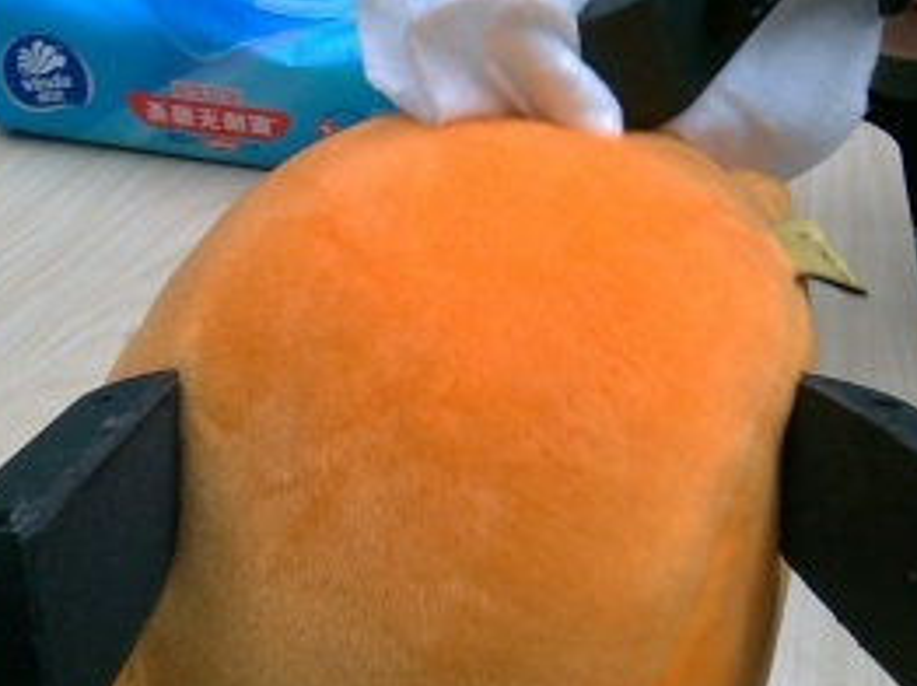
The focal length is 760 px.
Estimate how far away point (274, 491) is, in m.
0.082
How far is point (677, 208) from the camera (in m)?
0.102
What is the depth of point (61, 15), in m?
0.266
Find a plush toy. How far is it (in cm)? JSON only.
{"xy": [477, 327], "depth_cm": 8.0}
